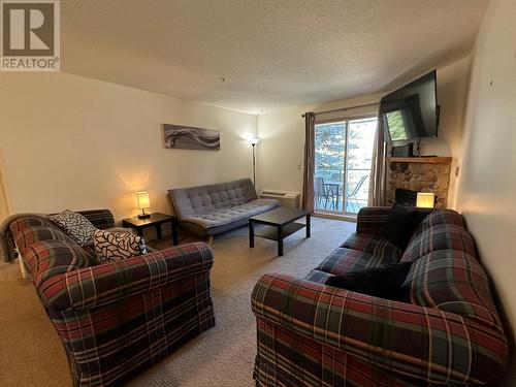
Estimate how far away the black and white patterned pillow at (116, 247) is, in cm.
151.7
